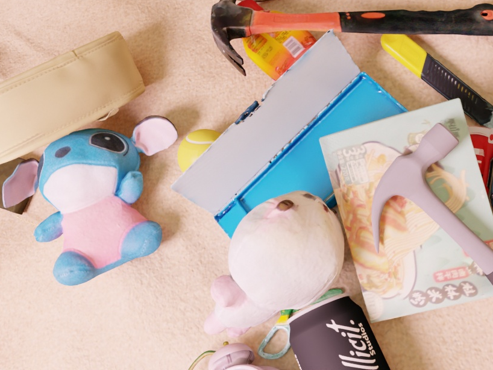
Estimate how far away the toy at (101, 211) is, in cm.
67.5
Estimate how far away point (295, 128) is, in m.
0.54
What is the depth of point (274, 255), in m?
0.50
